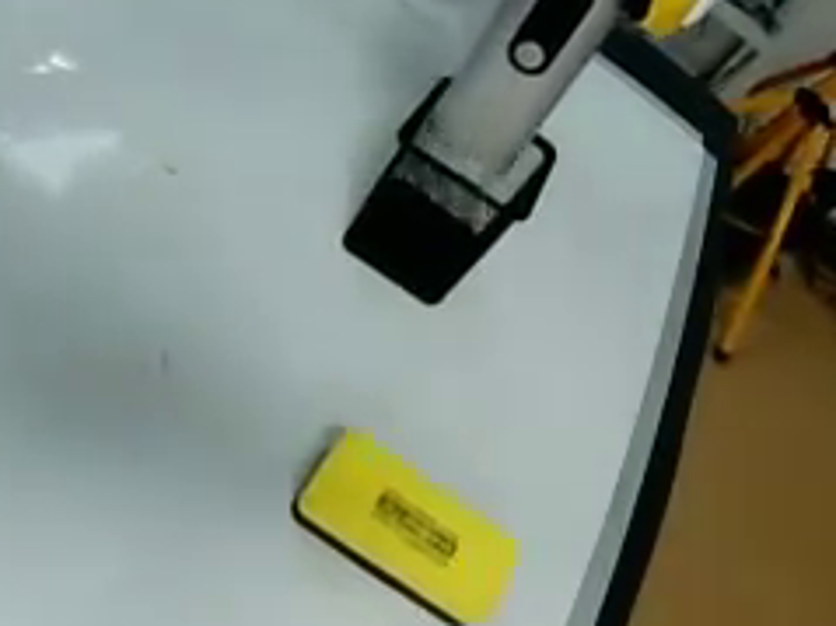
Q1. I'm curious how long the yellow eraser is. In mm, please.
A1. 110 millimetres

